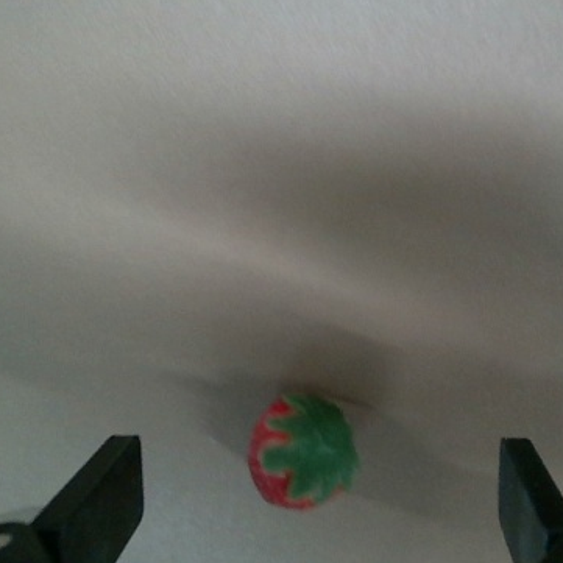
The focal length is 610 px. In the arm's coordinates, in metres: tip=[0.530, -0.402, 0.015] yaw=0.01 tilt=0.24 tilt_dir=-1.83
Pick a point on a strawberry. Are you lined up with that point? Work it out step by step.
Strawberry: at (304, 451)
Where the gripper would land: (324, 439)
Error right in the image ≈ -0.005 m
Error up in the image ≈ -0.001 m
Image right, in the arm's axes = (cos(yaw), sin(yaw)) = (cos(0.01), sin(0.01)) = (1.000, 0.010)
Image up, in the arm's axes = (-sin(yaw), cos(yaw)) = (-0.010, 1.000)
Move = error right × image right + error up × image up = -0.005 × (1.000, 0.010) + (-0.001) × (-0.010, 1.000) = (-0.005, -0.001) m
New position = tip + move = (0.530, -0.402) + (-0.005, -0.001) = (0.525, -0.403) m
Distance to move = √((-0.005)² + (-0.001)²) = 0.005 m
Lined up (within 0.02 m)? 0.005 < 0.02, so yes
